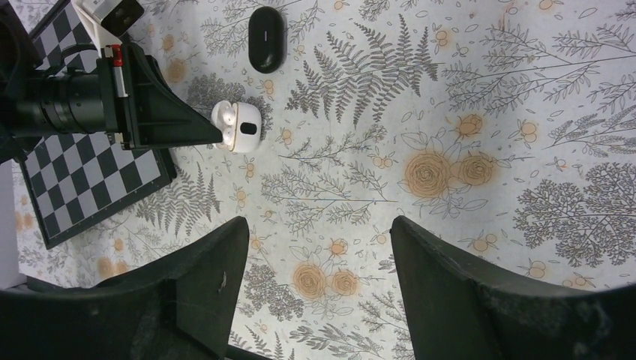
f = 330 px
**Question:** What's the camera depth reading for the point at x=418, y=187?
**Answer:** around 30.5 cm

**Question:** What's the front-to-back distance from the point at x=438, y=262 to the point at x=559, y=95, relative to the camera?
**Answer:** around 16.5 cm

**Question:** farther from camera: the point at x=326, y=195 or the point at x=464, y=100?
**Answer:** the point at x=326, y=195

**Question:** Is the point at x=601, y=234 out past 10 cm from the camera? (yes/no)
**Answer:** yes

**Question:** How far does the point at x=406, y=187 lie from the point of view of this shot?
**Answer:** around 30.9 cm

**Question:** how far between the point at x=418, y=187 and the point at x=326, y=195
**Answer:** around 9.4 cm

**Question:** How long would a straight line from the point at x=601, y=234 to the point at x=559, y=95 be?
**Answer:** around 11.4 cm

